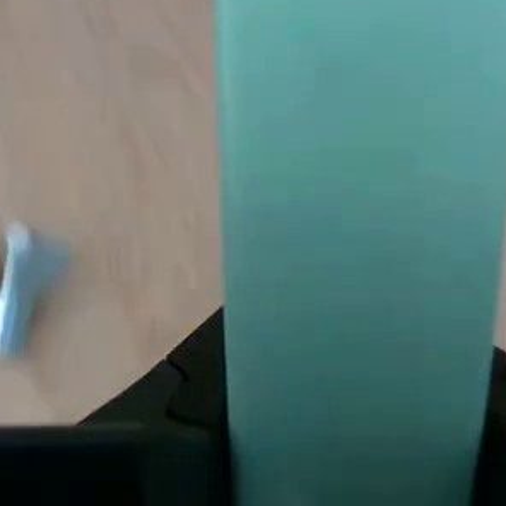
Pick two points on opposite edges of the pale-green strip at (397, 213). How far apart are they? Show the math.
Actual span ≈ 2.6 cm
Edges: (224, 213), (505, 213)
Span in the image = 505 - 224 = 281 px
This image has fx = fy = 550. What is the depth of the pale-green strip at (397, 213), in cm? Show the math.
Distance from the camera = focal length · actual span / span in the image = 550 · 2.6 / 281 = 5.1 cm
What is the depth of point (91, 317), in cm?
23.4
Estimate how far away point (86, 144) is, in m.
0.251
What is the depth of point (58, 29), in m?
0.266
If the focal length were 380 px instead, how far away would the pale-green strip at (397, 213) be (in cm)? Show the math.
Distance from the camera = focal length · actual span / span in the image = 380 · 2.6 / 281 = 3.5 cm
